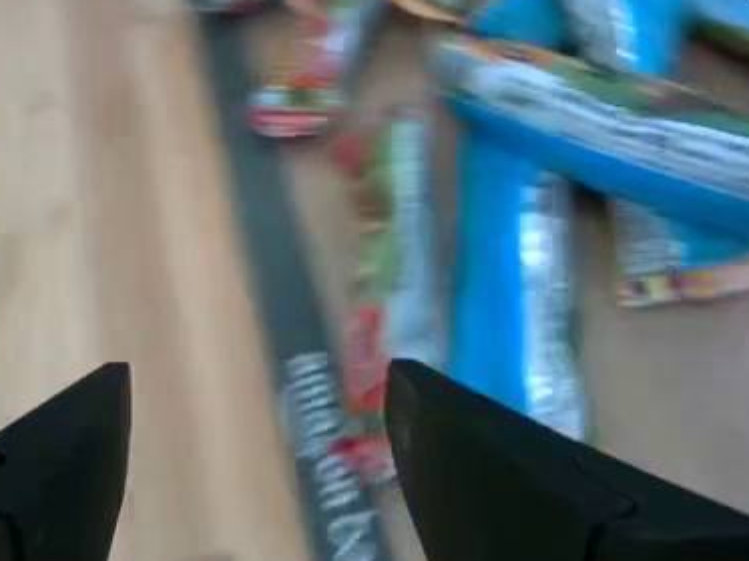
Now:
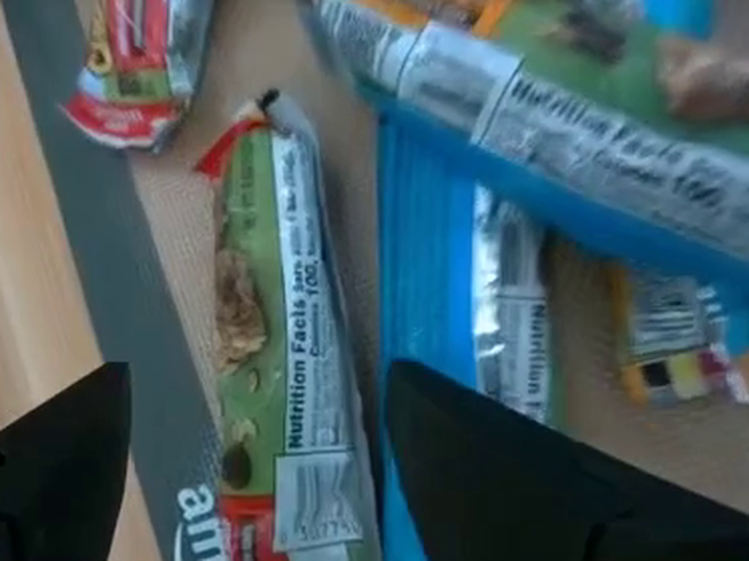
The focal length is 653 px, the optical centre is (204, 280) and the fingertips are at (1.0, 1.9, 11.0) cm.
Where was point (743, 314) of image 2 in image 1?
[693, 244]
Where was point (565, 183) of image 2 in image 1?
[583, 148]
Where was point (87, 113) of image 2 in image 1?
[264, 116]
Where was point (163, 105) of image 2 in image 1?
[321, 112]
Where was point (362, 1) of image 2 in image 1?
[466, 46]
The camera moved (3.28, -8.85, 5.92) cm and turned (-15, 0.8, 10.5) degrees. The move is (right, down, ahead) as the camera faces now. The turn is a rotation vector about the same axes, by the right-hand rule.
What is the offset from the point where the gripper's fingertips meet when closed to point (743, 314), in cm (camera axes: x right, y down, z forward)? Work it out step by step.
Same point in image 1: (693, 244)
Lens distortion: small
Corrected for the turn = (693, 244) rotated by (15, -0.8, -10.5) degrees = (681, -28)
Parallax in y = -28 - 314 = -342 px
Pixels from centre = -28 - 280 = -308 px
Depth = (focal length * move down - pixels from centre * move ahead) / parallax = (653 * (-8.85) - (-308) * 5.92) / (-342) = (-5779.05 - (-1823.36)) / (-342) = -3955.69 / (-342) = 11.6 cm
Right of the camera = (x - centre x) * depth / focal length = (743 - 204) * 11.6 / 653 = 9.6 cm
Down from the camera = (y - centre y) * depth / focal length = (314 - 280) * 11.6 / 653 = 0.6 cm
From the fingertips = (right, down, depth) - fingertips = (9.6, 0.6, 11.6) - (1.0, 1.9, 11.0) = (8.6, -1.3, 0.6) cm
Is that point where the fingertips would close? no
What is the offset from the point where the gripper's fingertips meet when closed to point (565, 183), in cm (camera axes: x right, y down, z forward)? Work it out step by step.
Same point in image 1: (583, 148)
Lens distortion: small
Corrected for the turn = (583, 148) rotated by (15, -0.8, -10.5) degrees = (562, -118)
Parallax in y = -118 - 183 = -301 px
Pixels from centre = -118 - 280 = -398 px
Depth = (focal length * move down - pixels from centre * move ahead) / parallax = (653 * (-8.85) - (-398) * 5.92) / (-301) = (-5779.05 - (-2356.16)) / (-301) = -3422.89 / (-301) = 11.4 cm
Right of the camera = (x - centre x) * depth / focal length = (565 - 204) * 11.4 / 653 = 6.3 cm
Down from the camera = (y - centre y) * depth / focal length = (183 - 280) * 11.4 / 653 = -1.7 cm
From the fingertips = (right, down, depth) - fingertips = (6.3, -1.7, 11.4) - (1.0, 1.9, 11.0) = (5.3, -3.6, 0.4) cm
Is that point where the fingertips would close? no
